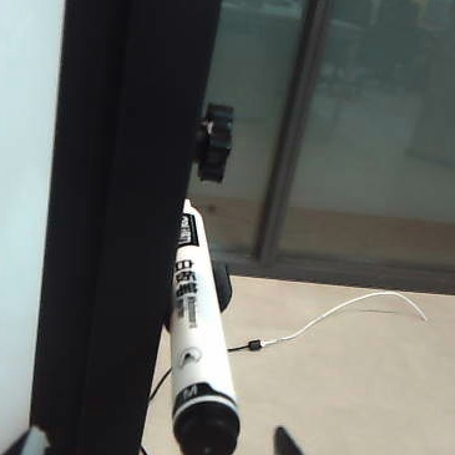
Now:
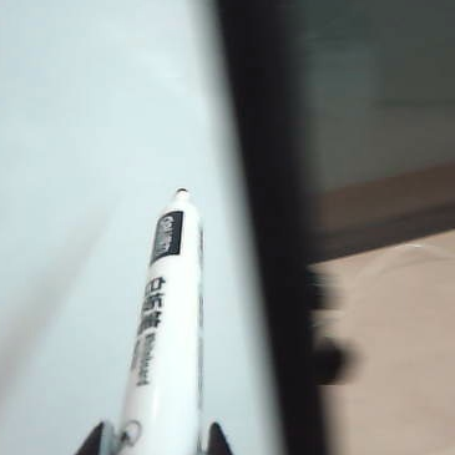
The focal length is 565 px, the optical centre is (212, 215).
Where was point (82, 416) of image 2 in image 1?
out of view
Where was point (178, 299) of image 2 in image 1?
moved
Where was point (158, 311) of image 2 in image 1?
moved
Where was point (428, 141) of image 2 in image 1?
[446, 192]
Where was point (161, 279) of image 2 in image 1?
moved
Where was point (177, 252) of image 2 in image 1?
moved
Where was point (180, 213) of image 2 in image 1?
moved
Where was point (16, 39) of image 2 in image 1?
out of view
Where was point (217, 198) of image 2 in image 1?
out of view
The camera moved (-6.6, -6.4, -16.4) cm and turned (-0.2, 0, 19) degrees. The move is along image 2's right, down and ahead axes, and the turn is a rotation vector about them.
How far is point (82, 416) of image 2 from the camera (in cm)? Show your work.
In image 1: out of view, so can't triangulate
Depth by eye: about 31.5 cm
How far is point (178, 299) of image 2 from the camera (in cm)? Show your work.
In image 1: it moved, so can't triangulate
Depth by eye: about 12.9 cm
